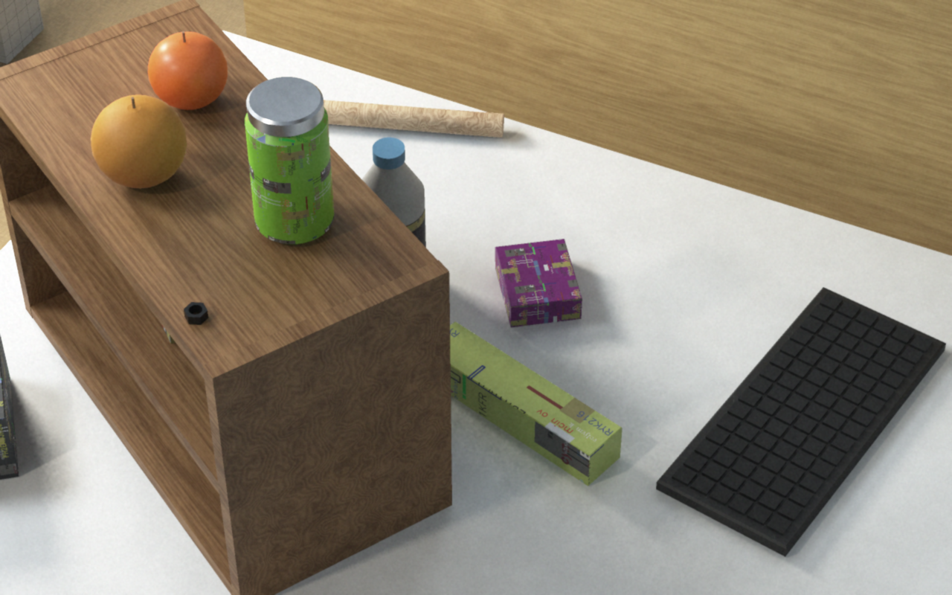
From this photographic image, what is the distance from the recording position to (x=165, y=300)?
1.617 metres

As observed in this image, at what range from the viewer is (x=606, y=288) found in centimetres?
203.1

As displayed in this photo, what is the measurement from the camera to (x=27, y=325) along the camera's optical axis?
199.5 cm

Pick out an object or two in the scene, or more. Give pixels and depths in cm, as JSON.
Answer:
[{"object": "box", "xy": [538, 282], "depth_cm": 199.6}]

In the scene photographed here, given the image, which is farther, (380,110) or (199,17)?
(380,110)

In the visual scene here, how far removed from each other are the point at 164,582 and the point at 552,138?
0.674 metres

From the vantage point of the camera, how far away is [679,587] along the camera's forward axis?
69.78 inches

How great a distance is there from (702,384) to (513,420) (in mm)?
188

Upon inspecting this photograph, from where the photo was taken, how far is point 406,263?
1.646 m

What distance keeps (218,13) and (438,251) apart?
1.752m

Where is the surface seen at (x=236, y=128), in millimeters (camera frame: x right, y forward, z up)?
(-201, 1764, 142)

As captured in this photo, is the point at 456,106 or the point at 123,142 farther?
the point at 456,106

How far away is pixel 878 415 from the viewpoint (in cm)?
189.4

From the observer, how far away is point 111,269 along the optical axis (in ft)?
6.019

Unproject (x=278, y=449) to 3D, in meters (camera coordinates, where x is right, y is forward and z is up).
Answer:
(-0.155, 1.653, -0.120)

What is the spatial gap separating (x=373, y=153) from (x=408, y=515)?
33.5cm

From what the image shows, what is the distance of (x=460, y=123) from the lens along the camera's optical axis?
217.7cm

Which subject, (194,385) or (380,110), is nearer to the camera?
(194,385)
